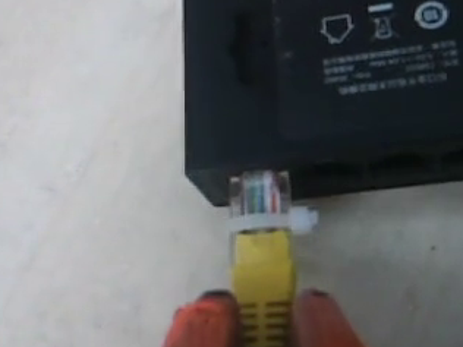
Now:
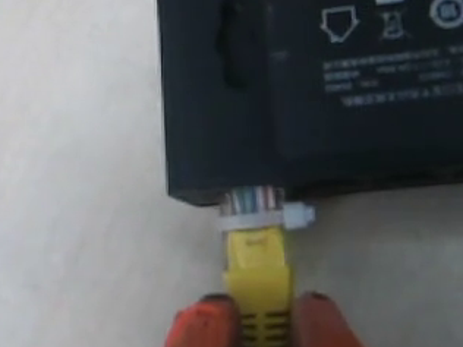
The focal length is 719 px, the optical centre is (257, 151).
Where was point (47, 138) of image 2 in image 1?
[70, 69]
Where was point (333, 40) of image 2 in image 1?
moved
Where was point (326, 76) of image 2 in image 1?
moved
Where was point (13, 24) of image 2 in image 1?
out of view
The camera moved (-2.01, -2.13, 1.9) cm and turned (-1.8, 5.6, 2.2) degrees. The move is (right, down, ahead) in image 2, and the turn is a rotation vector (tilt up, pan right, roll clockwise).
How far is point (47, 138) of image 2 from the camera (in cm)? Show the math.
Match in image 1: (70, 69)
Lens distortion: small
With the camera's turn undone = (70, 69) rotated by (1.8, -5.6, -2.2) degrees = (-12, 52)
Shift in y = 52 - 138 = -86 px
Pixels from centre = 52 - 151 = -99 px
Depth = (focal length · move down - pixels from centre · move ahead) / shift = (719 · (-2.13) - (-99) · 1.9) / (-86) = (-1531.47 - (-188.1)) / (-86) = -1343.37 / (-86) = 15.6 cm
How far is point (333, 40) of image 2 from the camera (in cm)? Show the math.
Match in image 1: it moved, so can't triangulate
Estimated depth ≈ 12.4 cm
